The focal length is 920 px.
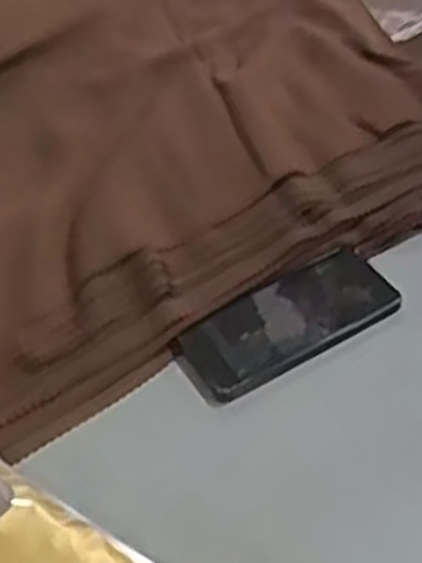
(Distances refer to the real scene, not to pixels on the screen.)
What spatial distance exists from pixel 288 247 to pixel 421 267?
107mm

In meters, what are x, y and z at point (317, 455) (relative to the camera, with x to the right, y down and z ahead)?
(0.071, 0.115, 0.619)

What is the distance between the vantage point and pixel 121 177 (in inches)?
30.60

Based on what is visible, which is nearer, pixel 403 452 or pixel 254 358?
pixel 403 452

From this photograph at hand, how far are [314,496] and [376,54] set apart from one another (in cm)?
46.5

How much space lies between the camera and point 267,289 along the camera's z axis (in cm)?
71.5

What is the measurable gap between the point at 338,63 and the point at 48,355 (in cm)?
40.1

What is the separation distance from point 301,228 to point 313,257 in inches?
1.06

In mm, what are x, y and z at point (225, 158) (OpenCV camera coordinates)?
(12, -105, 778)

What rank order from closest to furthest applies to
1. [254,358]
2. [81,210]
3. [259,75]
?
[254,358] → [81,210] → [259,75]

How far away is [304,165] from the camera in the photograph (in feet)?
2.54

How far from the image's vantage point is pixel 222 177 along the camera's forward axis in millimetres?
764

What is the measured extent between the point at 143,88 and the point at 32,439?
35.1 centimetres

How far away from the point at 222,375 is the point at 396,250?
0.612 ft

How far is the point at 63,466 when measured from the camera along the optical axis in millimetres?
634

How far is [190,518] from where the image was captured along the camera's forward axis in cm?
59.1

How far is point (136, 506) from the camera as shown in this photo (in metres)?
0.61

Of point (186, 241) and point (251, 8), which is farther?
point (251, 8)

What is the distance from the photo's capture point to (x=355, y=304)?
0.70m

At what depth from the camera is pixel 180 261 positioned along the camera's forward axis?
717 mm

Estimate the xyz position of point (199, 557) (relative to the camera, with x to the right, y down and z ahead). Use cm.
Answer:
(-0.6, 16.9, 58.8)

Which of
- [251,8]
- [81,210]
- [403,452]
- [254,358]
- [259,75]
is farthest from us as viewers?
[251,8]

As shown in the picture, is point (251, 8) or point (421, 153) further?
point (251, 8)
